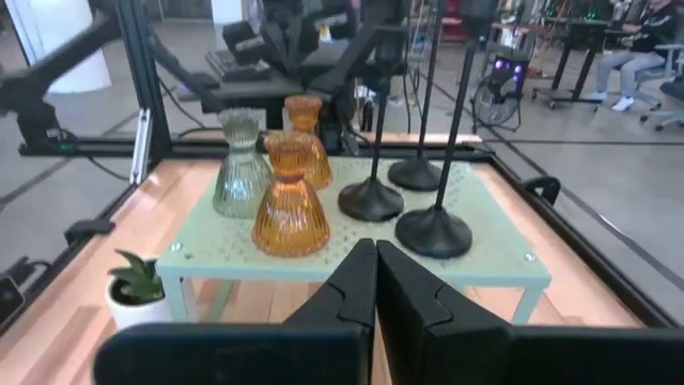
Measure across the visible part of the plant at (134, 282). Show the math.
Actual size ≈ 3.4 cm
Edge pixels: (128, 296), (145, 262)
Size in pixels = √((145 - 128)² + (296 - 262)²) = 38 px
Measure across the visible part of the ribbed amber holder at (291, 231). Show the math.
Actual size ≈ 9.4 cm
Edge pixels: (287, 256), (306, 141)
Size in pixels = √((306 - 287)² + (256 - 141)²) = 117 px
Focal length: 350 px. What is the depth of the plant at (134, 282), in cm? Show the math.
Distance from the camera = focal length · actual size / size in pixels = 350 · 3.4 / 38 = 31.3 cm
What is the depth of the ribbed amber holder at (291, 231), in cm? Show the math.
Distance from the camera = focal length · actual size / size in pixels = 350 · 9.4 / 117 = 28.1 cm
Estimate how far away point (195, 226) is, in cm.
31.4
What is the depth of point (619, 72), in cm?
448.1
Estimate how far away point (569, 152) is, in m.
3.27
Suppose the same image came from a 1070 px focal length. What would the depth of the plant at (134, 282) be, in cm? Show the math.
Distance from the camera = focal length · actual size / size in pixels = 1070 · 3.4 / 38 = 95.7 cm
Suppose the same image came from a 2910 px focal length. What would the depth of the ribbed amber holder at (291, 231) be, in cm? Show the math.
Distance from the camera = focal length · actual size / size in pixels = 2910 · 9.4 / 117 = 233.8 cm
